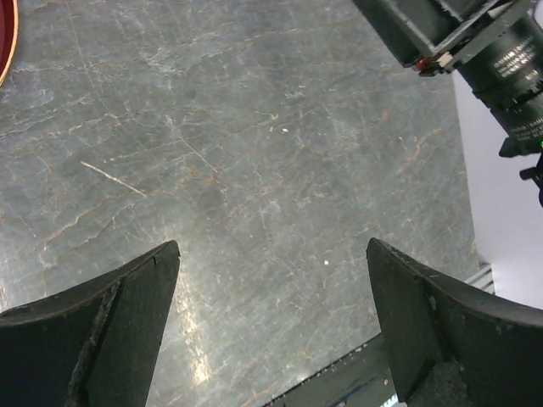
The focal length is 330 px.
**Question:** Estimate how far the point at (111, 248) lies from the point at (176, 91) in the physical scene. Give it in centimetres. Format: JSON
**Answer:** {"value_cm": 18.7}

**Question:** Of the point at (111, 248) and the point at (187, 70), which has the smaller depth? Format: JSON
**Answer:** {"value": "point at (111, 248)"}

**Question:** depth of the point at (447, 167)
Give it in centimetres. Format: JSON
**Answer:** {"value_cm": 70.7}

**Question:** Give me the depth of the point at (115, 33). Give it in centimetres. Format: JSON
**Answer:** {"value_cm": 34.5}

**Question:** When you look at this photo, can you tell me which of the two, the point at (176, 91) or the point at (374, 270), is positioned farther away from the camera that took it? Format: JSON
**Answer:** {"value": "point at (176, 91)"}

